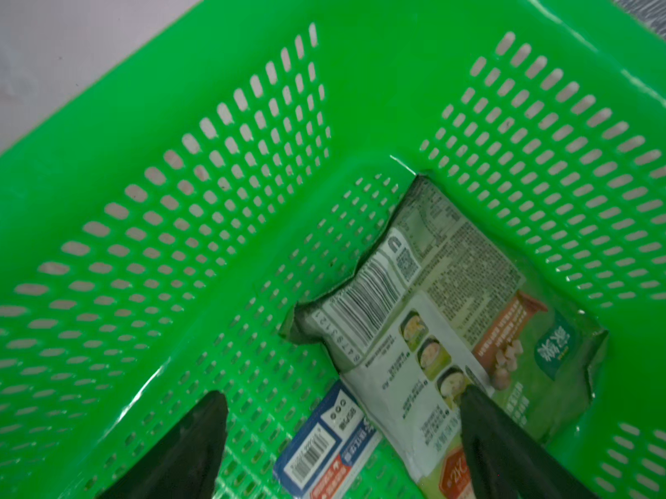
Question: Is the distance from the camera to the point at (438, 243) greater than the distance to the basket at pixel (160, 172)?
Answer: yes

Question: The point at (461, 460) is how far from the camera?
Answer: 5.3 inches

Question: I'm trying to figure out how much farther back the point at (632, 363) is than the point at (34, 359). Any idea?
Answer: 1.7 inches

